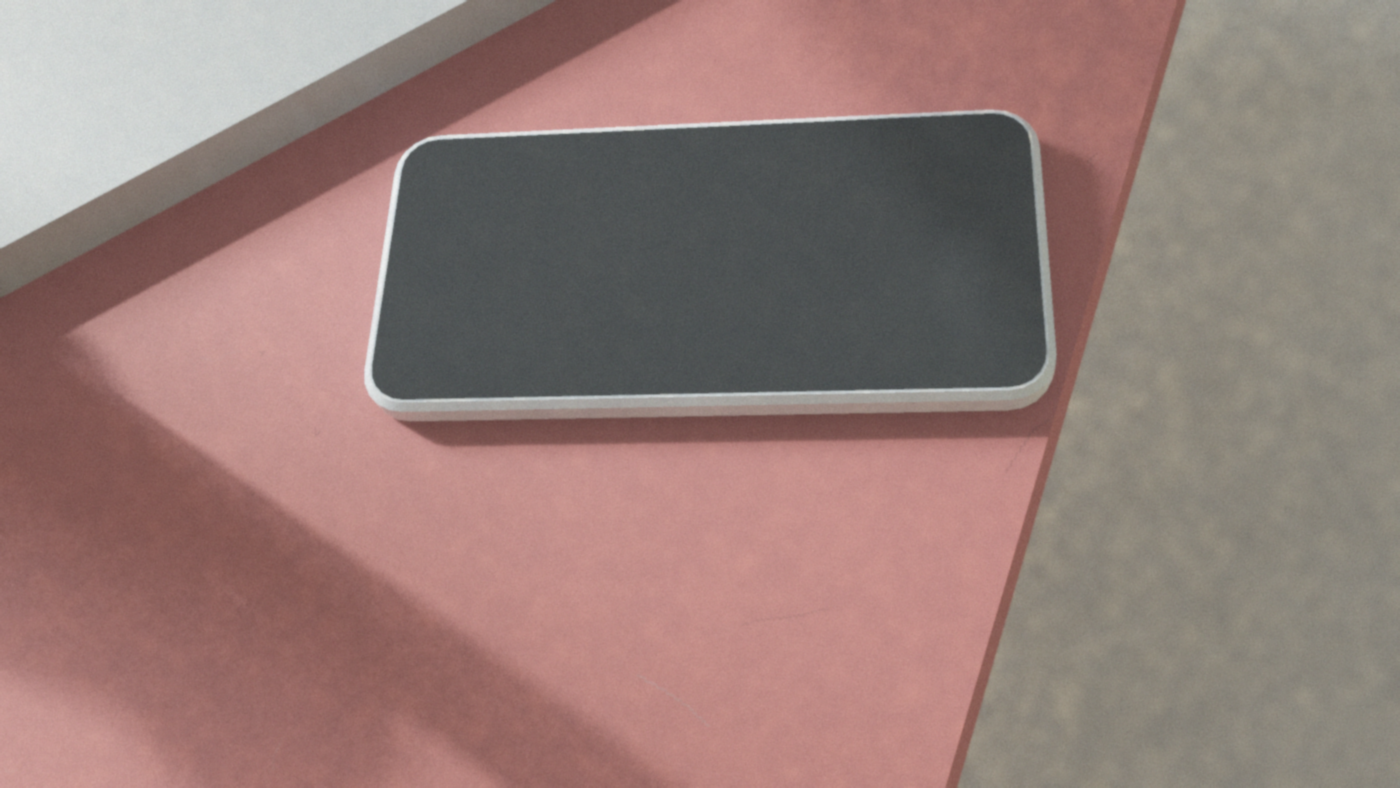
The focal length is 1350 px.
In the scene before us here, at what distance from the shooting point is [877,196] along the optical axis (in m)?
0.286

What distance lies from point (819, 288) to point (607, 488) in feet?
0.196

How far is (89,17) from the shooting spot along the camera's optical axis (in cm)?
32.9

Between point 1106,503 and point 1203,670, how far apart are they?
0.491 ft

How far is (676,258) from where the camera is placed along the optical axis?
0.286m

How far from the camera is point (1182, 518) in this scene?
1.089m

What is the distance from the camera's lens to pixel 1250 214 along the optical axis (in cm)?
119.4

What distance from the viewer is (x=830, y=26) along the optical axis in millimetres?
316

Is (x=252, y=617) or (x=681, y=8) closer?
(x=252, y=617)

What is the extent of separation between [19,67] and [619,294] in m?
0.163

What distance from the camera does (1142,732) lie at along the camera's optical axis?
1.025 m

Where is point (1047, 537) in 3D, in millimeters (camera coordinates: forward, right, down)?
(1097, 282, 117)

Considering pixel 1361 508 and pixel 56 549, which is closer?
pixel 56 549

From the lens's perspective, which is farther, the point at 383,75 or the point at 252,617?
the point at 383,75

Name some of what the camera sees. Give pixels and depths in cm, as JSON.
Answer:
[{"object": "phone", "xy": [717, 271], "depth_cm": 28.3}]

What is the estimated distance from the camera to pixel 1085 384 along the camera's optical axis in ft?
3.765

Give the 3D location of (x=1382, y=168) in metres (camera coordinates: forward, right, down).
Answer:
(1.196, 0.604, -0.200)
